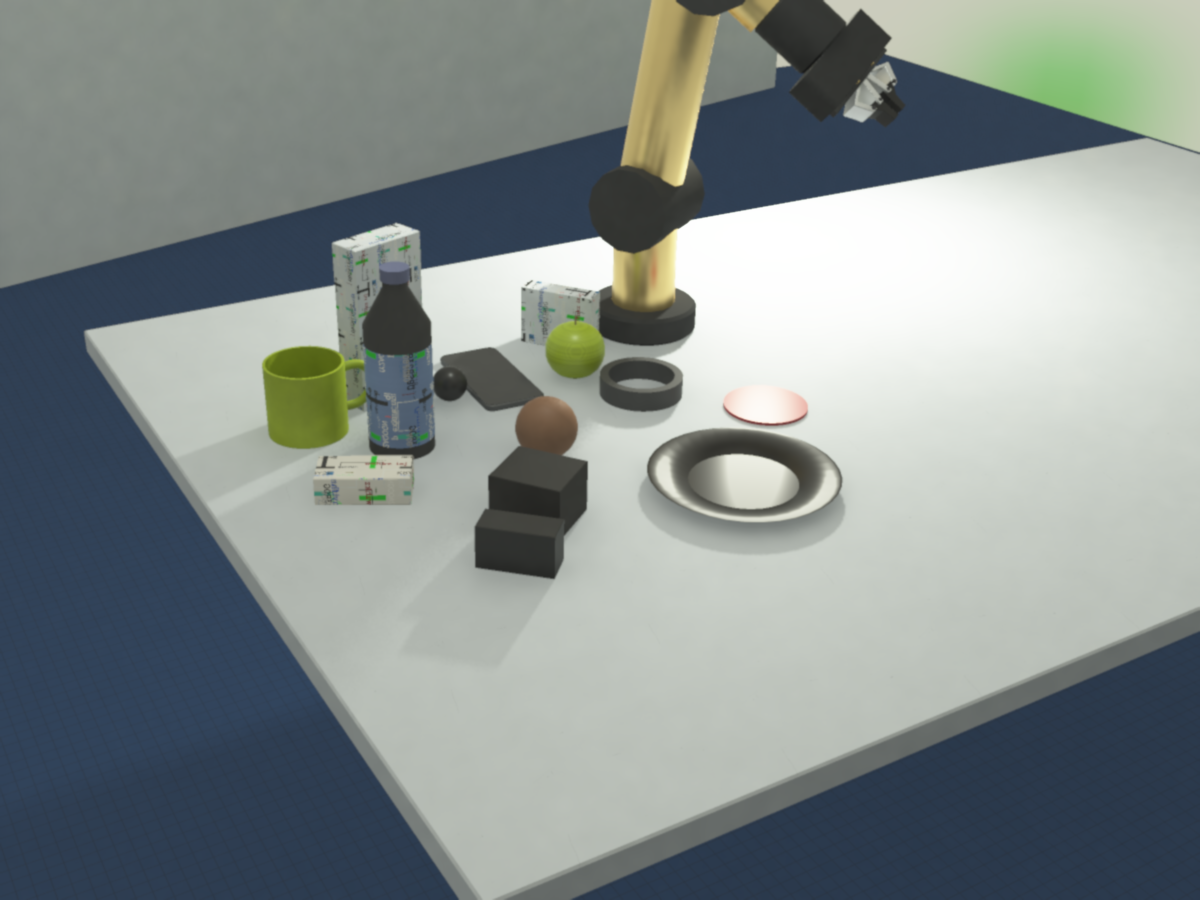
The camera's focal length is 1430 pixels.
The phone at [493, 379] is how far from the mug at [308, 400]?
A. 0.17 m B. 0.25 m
B.
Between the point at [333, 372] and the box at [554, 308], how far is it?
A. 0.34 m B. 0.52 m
A.
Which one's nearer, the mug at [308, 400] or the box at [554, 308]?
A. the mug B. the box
A.
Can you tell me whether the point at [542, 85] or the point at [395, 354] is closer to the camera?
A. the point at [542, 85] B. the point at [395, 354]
B.
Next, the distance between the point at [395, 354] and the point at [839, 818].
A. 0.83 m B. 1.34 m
B.
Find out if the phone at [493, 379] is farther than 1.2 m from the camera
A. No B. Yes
B.
